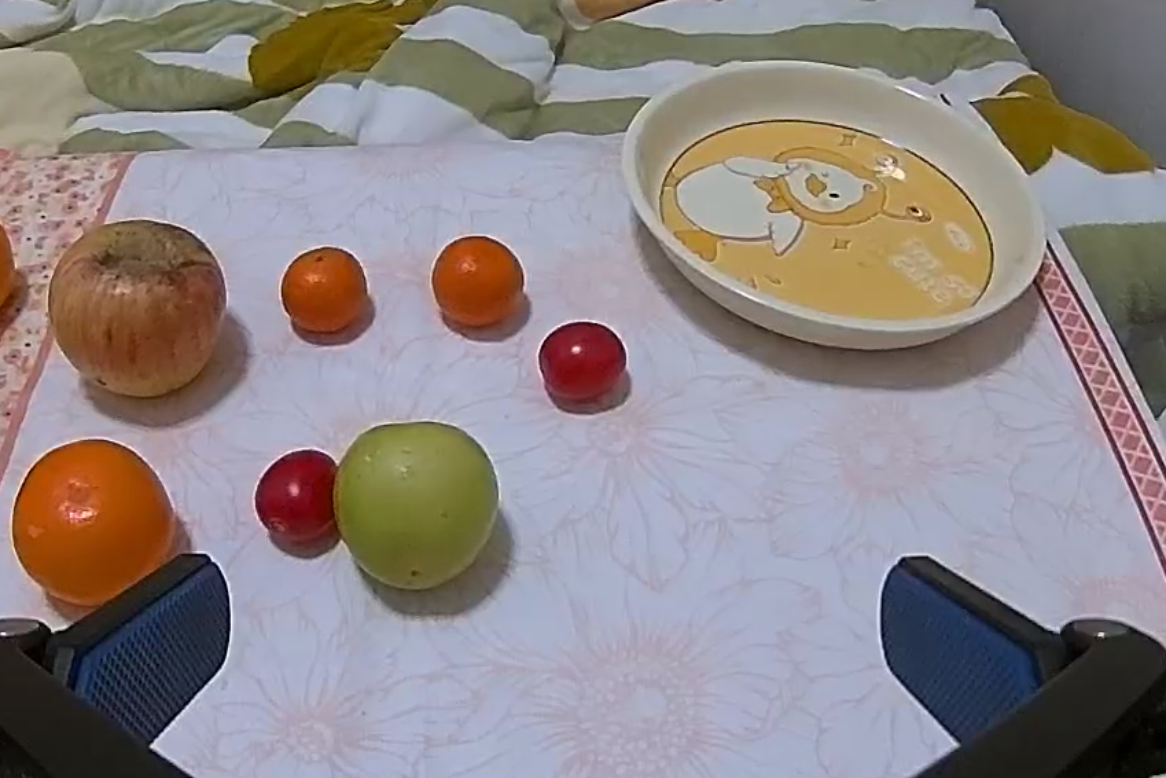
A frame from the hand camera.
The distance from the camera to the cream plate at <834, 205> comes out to 48.4 cm.
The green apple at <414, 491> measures 5.2 cm across.
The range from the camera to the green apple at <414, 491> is 31.5 cm.
